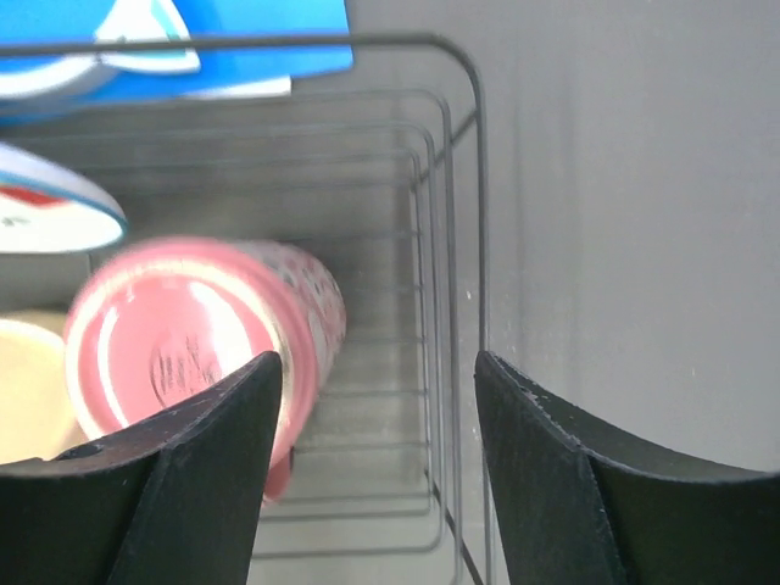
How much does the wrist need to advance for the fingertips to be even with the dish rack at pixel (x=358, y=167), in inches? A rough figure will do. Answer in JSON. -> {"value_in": 7}
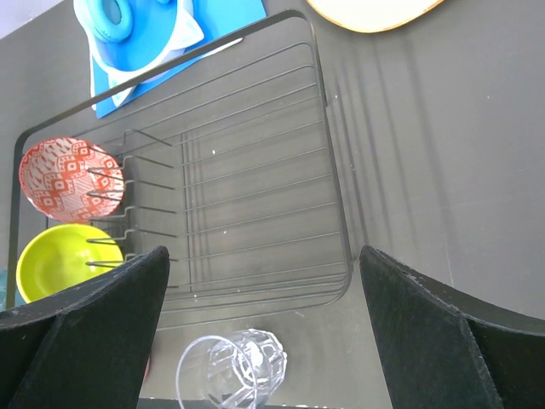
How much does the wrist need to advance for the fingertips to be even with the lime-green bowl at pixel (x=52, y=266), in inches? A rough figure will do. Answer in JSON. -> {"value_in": 5}
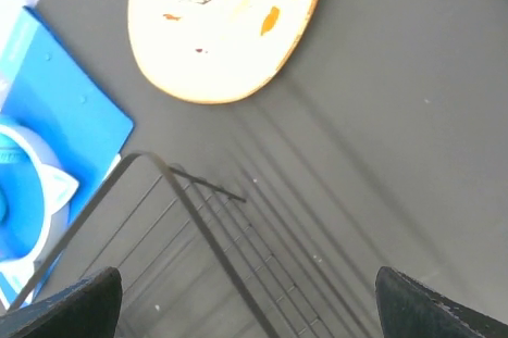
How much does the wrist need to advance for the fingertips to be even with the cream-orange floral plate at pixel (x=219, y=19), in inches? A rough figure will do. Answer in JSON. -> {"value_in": 12}
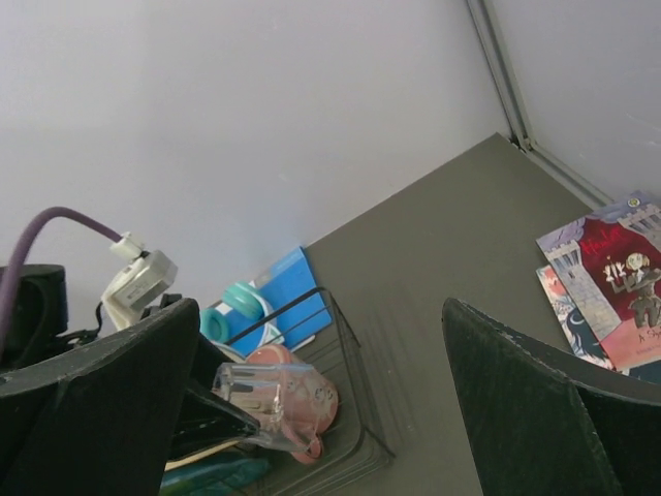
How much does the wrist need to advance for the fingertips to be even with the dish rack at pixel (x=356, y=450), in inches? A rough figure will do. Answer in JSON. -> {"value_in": 2}
